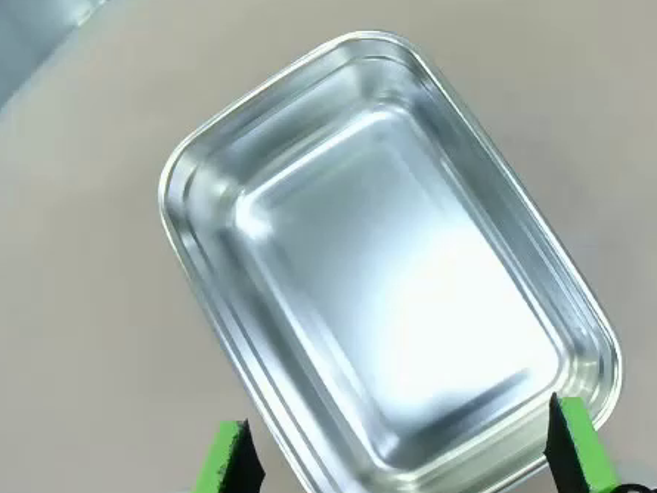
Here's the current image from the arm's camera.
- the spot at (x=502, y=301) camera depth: 23.3 centimeters
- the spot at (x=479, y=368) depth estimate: 23.1 centimeters
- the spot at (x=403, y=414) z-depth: 23.5 centimeters
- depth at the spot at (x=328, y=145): 26.3 centimeters
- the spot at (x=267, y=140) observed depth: 24.7 centimeters
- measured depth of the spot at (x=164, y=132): 29.2 centimeters
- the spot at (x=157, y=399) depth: 26.8 centimeters
